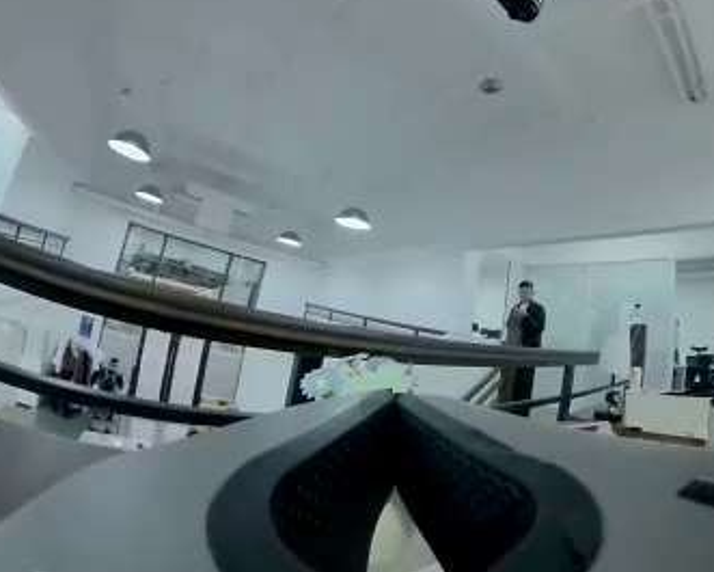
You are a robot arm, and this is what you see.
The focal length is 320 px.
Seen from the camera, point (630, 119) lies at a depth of 2.34 m.
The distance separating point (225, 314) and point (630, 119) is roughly 3.87 m.
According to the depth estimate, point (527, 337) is 3.45 m from the camera.
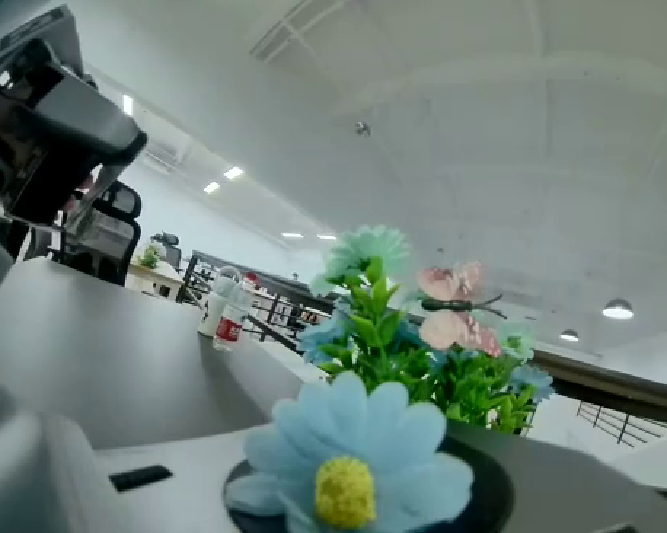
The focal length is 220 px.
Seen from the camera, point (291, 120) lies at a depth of 2.79 m.
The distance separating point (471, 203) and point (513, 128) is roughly 1.59 m.
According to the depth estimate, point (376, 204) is 3.97 m from the camera.
